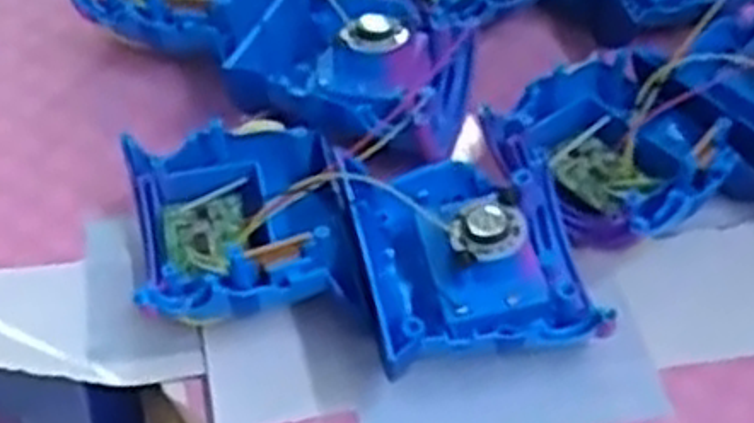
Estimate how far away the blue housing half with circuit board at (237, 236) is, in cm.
43.1
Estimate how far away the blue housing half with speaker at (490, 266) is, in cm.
42.2
